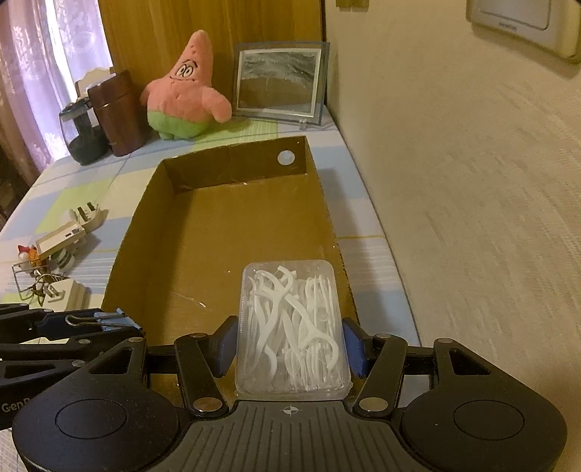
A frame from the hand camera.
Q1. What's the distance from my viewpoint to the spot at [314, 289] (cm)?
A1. roughly 14.3 cm

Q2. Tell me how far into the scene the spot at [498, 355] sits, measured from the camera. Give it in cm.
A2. roughly 12.3 cm

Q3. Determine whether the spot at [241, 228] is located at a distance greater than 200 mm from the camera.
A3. yes

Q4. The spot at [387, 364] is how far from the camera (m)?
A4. roughly 0.073 m

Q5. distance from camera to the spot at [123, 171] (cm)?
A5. roughly 51.8 cm

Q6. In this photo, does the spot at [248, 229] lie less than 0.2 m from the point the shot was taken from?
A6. no

